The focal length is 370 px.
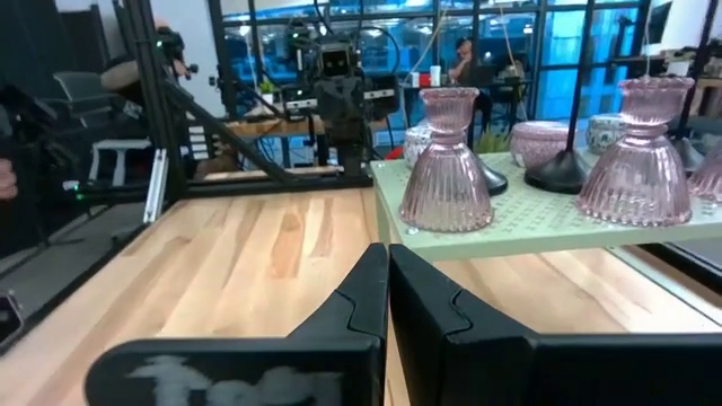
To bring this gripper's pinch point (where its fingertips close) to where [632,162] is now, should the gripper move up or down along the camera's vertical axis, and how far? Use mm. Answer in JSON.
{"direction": "up", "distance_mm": 45}

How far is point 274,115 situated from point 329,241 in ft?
4.912

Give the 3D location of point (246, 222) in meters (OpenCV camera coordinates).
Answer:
(-0.194, 0.036, 0.626)

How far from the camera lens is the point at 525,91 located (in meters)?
4.927

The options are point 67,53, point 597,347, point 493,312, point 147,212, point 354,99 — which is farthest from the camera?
point 67,53

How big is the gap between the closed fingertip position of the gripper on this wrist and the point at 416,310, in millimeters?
35

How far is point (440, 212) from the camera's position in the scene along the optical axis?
0.806 ft

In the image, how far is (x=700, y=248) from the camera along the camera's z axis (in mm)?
435

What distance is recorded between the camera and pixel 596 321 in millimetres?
352

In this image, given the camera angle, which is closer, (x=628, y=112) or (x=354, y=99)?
(x=628, y=112)

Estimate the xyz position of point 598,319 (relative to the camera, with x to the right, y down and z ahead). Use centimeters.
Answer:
(23.3, 11.6, 35.5)

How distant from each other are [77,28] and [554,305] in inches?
121.89

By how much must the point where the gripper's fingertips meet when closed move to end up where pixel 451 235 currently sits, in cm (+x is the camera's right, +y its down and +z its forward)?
(5.0, 0.4, 13.5)

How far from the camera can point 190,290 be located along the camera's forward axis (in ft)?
1.441

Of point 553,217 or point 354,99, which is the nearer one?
point 553,217

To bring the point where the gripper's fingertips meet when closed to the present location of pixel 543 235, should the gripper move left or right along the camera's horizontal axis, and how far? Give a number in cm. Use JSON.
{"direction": "right", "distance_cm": 10.8}

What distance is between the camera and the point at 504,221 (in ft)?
0.845

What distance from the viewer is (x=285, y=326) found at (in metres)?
0.371

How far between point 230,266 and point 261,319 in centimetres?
13.0

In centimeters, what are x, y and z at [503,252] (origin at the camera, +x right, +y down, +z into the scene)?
(9.2, 3.2, 23.5)

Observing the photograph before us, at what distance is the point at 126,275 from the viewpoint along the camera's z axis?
478mm

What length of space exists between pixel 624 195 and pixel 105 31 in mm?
3238

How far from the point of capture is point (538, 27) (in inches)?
183.53

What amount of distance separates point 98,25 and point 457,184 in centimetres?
317.3

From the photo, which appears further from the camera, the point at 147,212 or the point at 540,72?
the point at 540,72

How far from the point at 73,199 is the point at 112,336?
53.3 cm

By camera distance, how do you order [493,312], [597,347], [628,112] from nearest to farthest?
[597,347] → [493,312] → [628,112]
